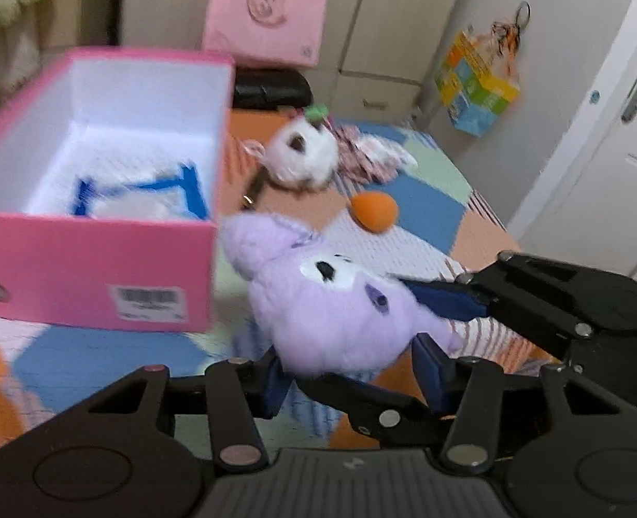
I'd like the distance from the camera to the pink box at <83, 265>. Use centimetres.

19.9

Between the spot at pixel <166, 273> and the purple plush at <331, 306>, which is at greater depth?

spot at pixel <166, 273>

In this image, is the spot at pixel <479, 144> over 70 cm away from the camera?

Yes

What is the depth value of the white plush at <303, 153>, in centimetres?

37.9

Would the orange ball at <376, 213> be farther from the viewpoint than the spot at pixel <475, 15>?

No

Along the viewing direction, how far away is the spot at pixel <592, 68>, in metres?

0.638

